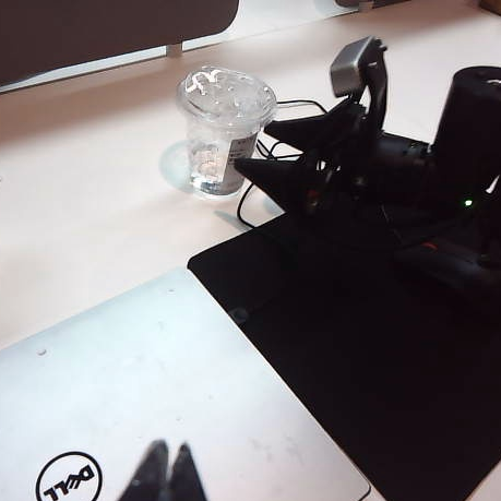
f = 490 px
[request] Would moving the gripper 50 centimetres in its pointing direction leave it still before the mouse?
[reply] no
[request] The mouse: left or right of the hand? Reply in plain English.
[reply] From what I can see, right.
